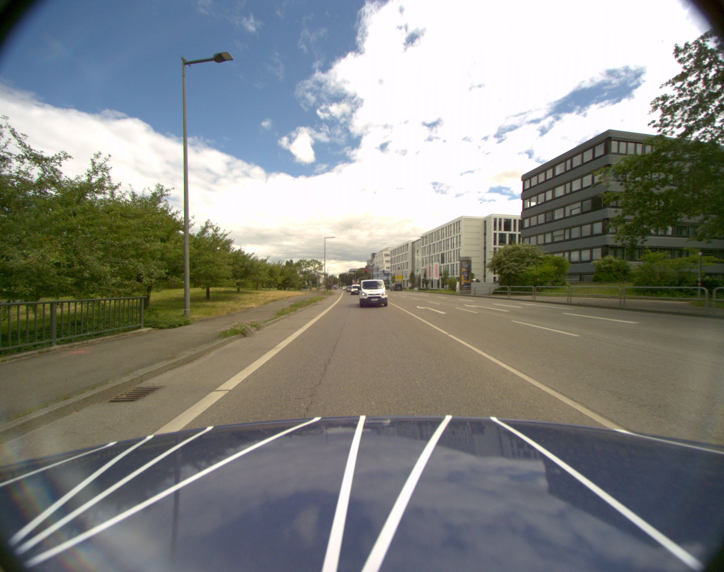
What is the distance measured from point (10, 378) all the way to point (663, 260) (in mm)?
32805

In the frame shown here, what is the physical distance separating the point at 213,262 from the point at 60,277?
29.8ft

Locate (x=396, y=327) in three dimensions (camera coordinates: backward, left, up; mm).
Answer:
(-9722, -1275, -1486)

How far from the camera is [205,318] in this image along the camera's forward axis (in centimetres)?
1198

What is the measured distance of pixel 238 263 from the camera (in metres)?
22.2

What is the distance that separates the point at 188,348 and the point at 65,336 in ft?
11.4

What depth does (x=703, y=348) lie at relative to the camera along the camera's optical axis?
19.1 ft

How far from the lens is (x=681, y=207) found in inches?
512

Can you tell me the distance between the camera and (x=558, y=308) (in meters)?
14.7

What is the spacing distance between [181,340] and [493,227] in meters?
66.2

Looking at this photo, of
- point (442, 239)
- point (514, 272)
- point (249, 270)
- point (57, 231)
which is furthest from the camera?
point (442, 239)

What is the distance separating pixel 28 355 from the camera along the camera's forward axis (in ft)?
20.1

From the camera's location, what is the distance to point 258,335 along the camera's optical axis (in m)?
9.09

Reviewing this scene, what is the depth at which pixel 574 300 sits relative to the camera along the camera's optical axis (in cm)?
1765

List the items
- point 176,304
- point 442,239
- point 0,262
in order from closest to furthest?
point 0,262 → point 176,304 → point 442,239

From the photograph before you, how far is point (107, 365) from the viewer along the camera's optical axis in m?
5.27

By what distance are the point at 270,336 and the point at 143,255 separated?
5147mm

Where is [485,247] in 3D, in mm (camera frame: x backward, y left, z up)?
(-63601, -30662, 10366)

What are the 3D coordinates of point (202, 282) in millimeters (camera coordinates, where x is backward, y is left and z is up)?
(-14176, 8957, 348)

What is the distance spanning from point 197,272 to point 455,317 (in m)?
13.8

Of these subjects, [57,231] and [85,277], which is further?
[57,231]

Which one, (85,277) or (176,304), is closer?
(85,277)

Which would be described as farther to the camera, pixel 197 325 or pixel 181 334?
pixel 197 325
